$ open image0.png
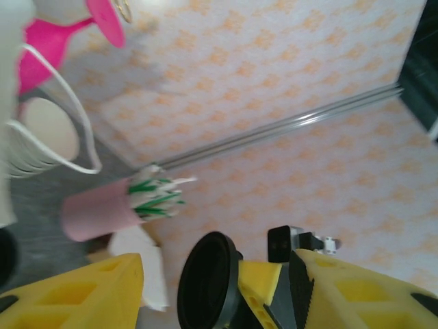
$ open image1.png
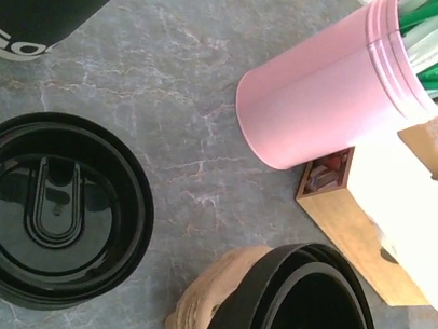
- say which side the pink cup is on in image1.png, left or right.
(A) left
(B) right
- (B) right
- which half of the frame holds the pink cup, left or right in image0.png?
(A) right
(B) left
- (B) left
